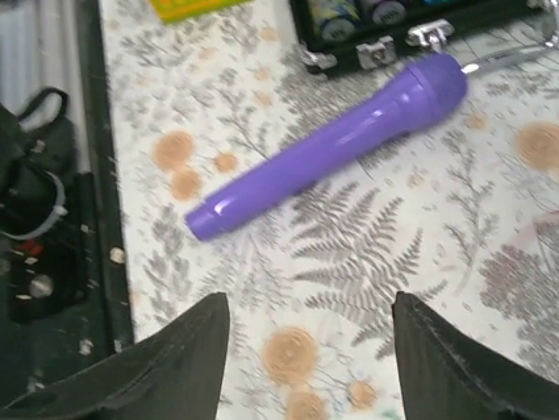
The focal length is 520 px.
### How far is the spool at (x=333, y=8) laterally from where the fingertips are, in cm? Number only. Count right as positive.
1.5

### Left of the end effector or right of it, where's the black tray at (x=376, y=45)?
right

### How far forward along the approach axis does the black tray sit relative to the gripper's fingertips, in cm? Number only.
29.6

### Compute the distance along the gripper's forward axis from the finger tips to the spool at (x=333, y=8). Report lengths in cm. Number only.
32.5

